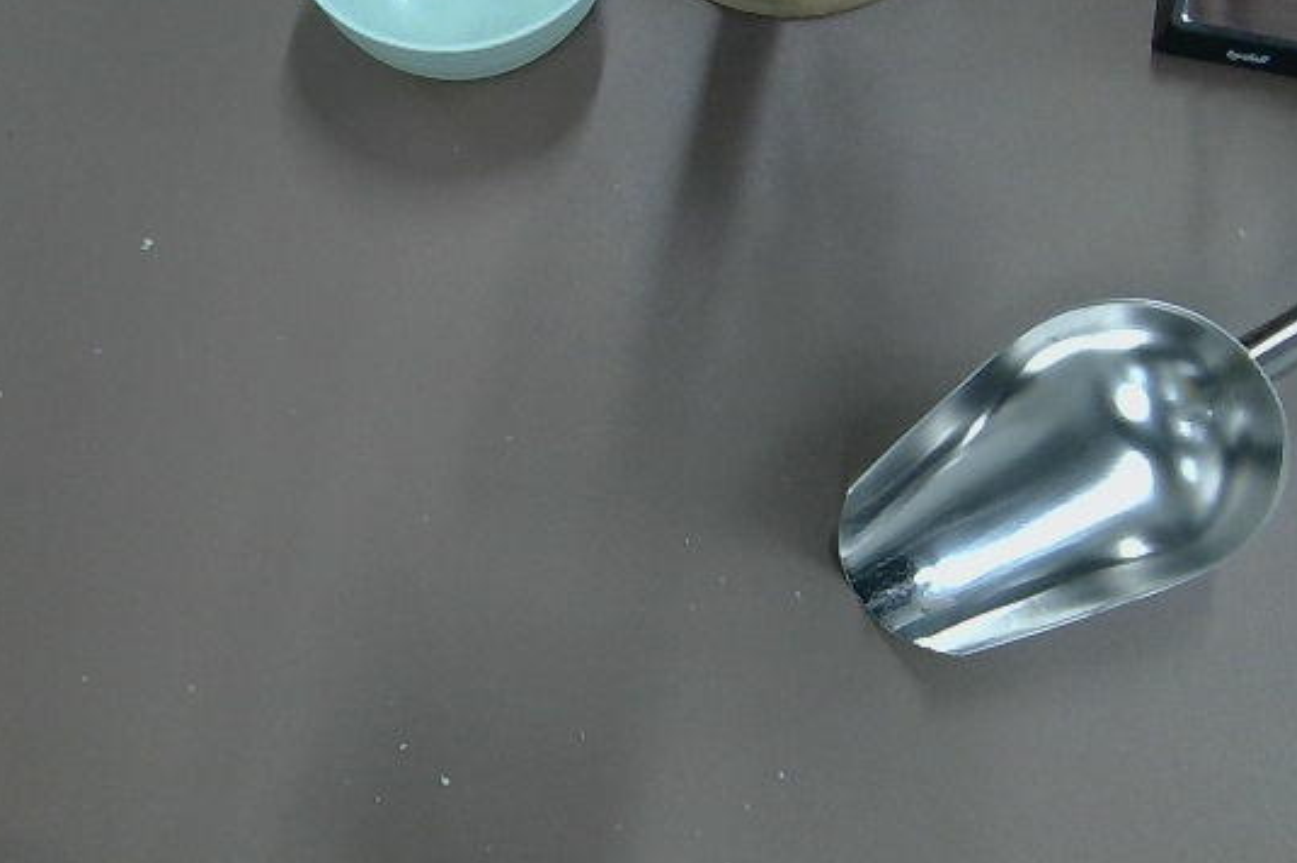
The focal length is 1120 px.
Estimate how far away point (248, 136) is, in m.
0.479
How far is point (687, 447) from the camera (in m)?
0.428
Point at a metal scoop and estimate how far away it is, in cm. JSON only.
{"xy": [1113, 452], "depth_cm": 38.6}
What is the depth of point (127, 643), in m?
0.421
